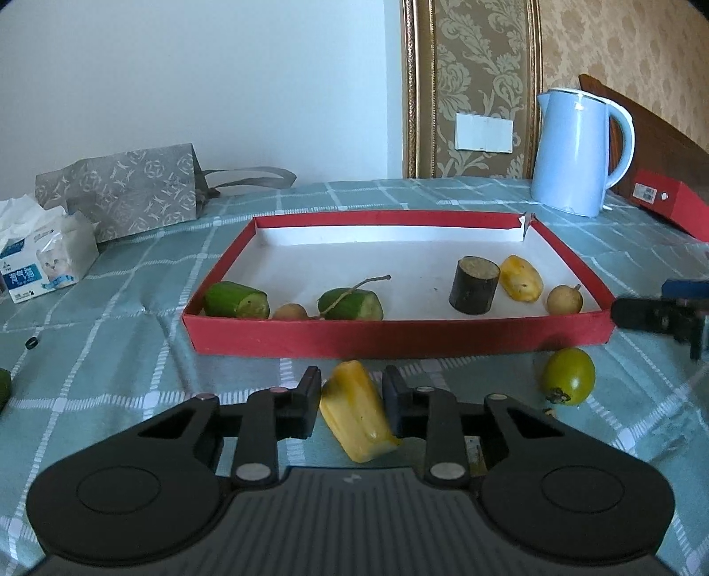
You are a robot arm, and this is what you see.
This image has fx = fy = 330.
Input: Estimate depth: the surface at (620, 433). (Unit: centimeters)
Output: about 13.8 cm
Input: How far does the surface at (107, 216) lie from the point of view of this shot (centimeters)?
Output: about 38.7 cm
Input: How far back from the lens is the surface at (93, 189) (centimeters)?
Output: about 37.0 cm
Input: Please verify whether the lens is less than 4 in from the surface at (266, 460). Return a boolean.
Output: true
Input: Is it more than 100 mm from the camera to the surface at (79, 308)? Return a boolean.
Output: true
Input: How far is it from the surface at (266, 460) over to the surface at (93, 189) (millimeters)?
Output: about 518 mm
